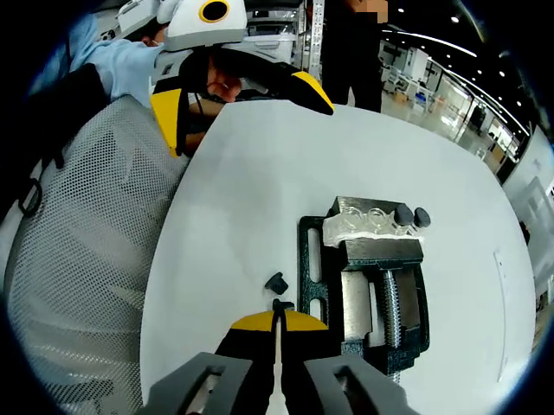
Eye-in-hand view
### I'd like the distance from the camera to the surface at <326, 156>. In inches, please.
10.2 in

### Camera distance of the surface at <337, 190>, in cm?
21.9 cm

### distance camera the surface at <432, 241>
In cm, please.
17.9 cm

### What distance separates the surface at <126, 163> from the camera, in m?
0.166 m

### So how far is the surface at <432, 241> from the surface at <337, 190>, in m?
0.152 m

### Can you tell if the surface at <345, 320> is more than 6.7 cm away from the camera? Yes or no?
yes

